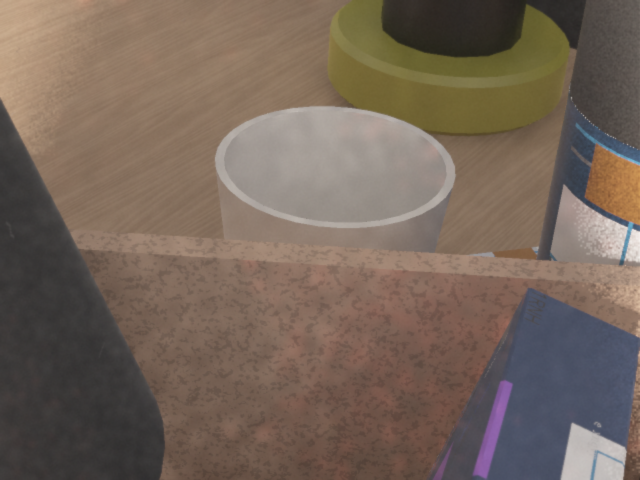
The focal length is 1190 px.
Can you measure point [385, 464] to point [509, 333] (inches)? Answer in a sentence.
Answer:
The straight-line distance between point [385, 464] and point [509, 333] is 3.7 inches.
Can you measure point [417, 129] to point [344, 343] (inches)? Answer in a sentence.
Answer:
The straight-line distance between point [417, 129] and point [344, 343] is 4.3 inches.
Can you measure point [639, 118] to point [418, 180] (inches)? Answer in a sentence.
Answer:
The straight-line distance between point [639, 118] and point [418, 180] is 4.4 inches.
